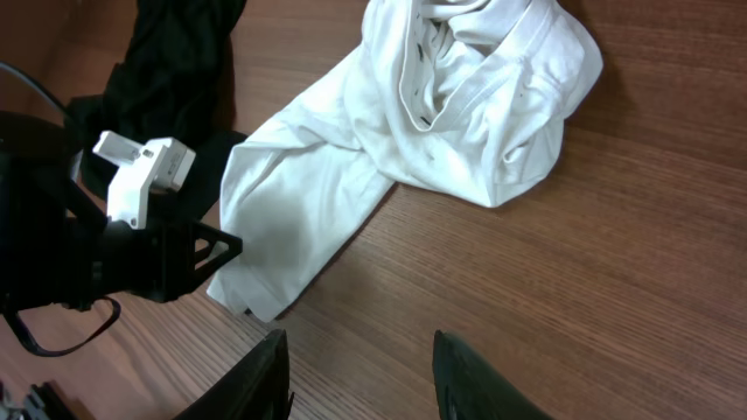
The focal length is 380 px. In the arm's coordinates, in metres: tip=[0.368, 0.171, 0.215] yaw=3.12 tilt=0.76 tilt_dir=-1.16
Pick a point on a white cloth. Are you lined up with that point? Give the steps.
White cloth: pixel (434, 114)
Where the gripper would land if lowered vertically: (478, 319)
Offset right in the picture ~ -0.016 m
Offset up in the picture ~ 0.153 m
Picture right, in the arm's axes = (cos(yaw), sin(yaw)) = (cos(3.12), sin(3.12)) = (-1.000, 0.022)
Picture up, in the arm's axes = (-sin(yaw), cos(yaw)) = (-0.022, -1.000)
Move = offset right * picture right + offset up * picture up = -0.016 * (-1.000, 0.022) + 0.153 * (-0.022, -1.000) = (0.013, -0.153) m
Target = tip + move = (0.368, 0.171) + (0.013, -0.153) = (0.381, 0.018) m
Length of the move = sqrt(0.013**2 + (-0.153)**2) = 0.154 m
Lined up (within 0.02 m)? 0.154 >= 0.02, so no
